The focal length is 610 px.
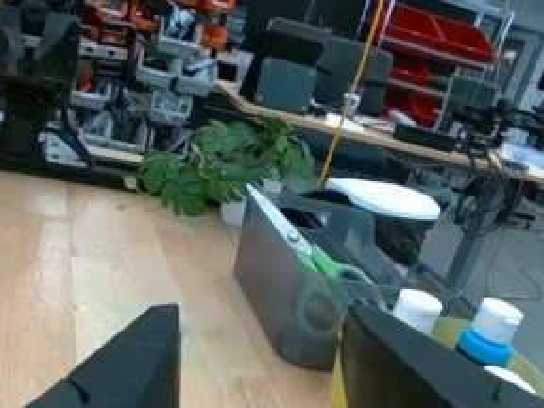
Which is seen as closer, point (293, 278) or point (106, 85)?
point (293, 278)

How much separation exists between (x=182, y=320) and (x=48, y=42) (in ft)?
0.87

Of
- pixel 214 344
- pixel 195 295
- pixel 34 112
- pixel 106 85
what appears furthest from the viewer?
pixel 106 85

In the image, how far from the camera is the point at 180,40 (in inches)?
60.18

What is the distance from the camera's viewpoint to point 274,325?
0.45 m

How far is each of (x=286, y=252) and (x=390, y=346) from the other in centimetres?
37.6

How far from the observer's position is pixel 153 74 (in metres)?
1.53

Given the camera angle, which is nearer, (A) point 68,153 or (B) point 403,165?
(A) point 68,153

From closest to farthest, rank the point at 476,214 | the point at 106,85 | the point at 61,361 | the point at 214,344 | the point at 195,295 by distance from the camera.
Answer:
the point at 61,361 → the point at 214,344 → the point at 195,295 → the point at 106,85 → the point at 476,214

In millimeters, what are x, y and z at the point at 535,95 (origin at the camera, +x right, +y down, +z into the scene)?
(1765, -734, 4416)

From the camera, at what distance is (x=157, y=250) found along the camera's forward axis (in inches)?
21.49

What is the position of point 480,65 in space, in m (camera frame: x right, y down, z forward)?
(0.959, -0.646, 3.011)

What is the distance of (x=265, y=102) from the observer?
1.64m

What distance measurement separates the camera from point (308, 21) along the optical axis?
2602mm

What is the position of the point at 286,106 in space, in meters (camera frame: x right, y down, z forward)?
(0.032, -0.259, 1.663)

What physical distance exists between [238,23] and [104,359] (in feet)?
5.54

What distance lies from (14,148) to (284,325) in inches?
13.59

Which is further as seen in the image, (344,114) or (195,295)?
(344,114)

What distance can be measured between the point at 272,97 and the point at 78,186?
1.05 m

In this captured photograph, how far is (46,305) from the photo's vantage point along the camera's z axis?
0.40 m

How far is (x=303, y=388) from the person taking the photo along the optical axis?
417 mm

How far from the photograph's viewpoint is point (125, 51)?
1503 millimetres

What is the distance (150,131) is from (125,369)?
1555 millimetres
